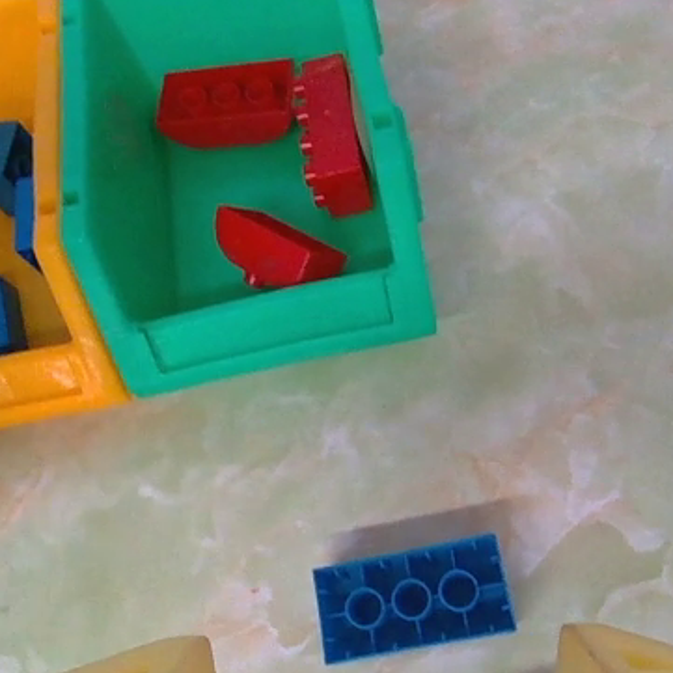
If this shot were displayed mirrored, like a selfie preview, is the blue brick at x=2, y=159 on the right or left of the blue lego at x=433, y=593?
right
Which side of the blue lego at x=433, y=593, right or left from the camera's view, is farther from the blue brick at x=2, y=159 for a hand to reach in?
right
